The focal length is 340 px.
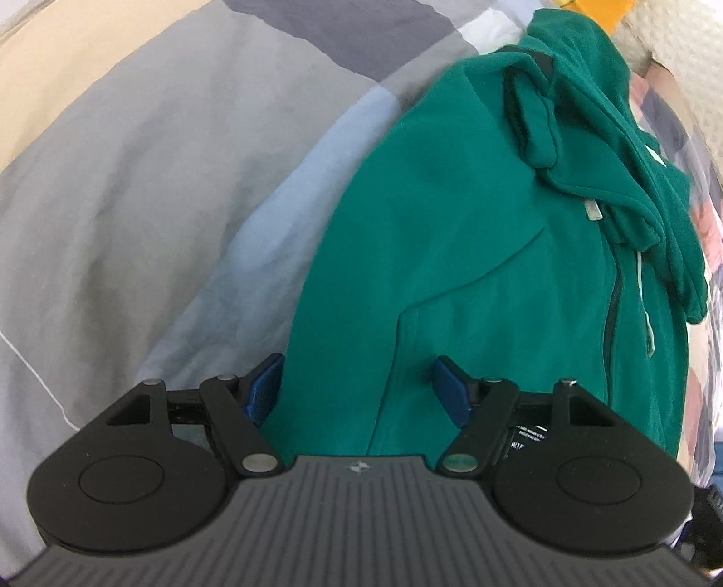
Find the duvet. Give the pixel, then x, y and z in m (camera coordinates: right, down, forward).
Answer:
(112, 203), at (-0.127, -0.045, 0.135)

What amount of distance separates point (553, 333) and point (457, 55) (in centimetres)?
27.4

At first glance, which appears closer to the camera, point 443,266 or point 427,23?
point 443,266

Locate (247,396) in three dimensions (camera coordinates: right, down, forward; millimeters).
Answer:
(-35, 32, 97)

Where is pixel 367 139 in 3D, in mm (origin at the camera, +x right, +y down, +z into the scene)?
(4, -98, 201)

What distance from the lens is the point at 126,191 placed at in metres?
0.139

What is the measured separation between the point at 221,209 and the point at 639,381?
1.242 feet

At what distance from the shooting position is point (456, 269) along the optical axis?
0.184 m

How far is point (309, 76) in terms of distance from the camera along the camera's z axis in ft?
0.639

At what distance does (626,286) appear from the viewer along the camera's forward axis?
273 mm

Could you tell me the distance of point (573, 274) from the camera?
23.6cm

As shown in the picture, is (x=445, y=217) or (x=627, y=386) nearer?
(x=445, y=217)

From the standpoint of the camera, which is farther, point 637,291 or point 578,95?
point 637,291

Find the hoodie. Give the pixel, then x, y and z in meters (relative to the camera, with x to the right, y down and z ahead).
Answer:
(452, 235), at (0.050, -0.032, 0.181)

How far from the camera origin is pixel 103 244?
130 millimetres

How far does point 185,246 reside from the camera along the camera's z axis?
15.0cm

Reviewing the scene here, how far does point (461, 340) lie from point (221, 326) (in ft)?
0.414

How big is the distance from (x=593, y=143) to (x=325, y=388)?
1.040 feet

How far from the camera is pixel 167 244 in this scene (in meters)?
0.146
